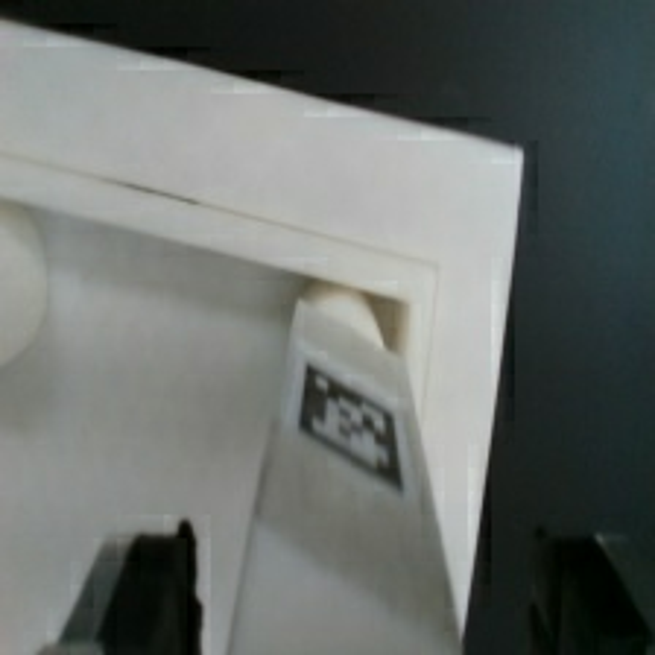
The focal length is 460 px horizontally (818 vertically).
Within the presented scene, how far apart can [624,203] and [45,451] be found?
0.673 feet

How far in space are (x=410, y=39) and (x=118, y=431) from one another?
124mm

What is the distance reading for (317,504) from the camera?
0.09m

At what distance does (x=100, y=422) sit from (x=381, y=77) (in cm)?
11.6

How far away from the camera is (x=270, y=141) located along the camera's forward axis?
0.412 ft

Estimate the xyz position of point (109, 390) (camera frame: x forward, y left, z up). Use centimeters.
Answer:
(15.9, 7.6, -1.3)

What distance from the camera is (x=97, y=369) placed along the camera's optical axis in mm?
158

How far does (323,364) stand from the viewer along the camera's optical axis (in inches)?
3.98

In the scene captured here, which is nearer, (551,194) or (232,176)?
(232,176)

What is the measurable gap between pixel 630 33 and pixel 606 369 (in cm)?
6.4

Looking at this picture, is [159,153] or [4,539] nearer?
[159,153]

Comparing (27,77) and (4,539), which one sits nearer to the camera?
(27,77)

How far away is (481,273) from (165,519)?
0.12 m

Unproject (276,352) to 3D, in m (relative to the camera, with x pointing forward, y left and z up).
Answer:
(0.158, 0.019, -0.006)

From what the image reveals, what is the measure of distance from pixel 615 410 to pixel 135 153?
0.547 feet

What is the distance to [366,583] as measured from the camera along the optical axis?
77 mm

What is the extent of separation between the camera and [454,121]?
0.506 feet

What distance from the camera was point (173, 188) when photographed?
0.13m

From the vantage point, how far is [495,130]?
0.15 m

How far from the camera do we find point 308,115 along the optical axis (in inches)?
4.92

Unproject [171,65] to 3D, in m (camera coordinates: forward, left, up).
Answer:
(0.124, 0.043, 0.038)
